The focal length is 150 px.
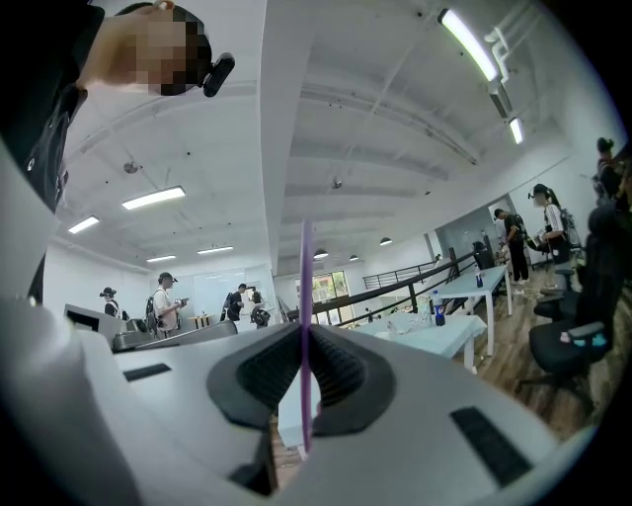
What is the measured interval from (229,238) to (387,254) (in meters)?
7.325

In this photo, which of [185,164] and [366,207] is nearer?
[185,164]

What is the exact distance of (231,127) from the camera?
173.9 centimetres

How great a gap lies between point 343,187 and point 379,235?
4.170m

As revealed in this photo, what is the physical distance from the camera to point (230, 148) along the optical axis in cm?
210.2

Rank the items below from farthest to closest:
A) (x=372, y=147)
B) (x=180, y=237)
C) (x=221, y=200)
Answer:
(x=180, y=237), (x=221, y=200), (x=372, y=147)

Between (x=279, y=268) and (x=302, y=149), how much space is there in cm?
645.0

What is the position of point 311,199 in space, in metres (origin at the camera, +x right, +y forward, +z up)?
(0.052, 4.251, 1.565)

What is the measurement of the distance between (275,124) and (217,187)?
9.685ft

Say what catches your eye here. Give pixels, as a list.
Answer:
- straw (304, 326)

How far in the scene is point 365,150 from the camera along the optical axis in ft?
8.884

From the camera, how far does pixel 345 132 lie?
2.228m

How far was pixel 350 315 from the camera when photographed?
9.095 meters

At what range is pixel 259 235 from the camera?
18.913 ft

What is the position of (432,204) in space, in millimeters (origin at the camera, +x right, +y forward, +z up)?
(4727, 4682, 1864)

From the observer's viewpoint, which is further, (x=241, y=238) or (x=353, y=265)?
(x=353, y=265)

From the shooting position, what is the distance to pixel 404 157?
2957mm

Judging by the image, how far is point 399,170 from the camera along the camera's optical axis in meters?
3.526
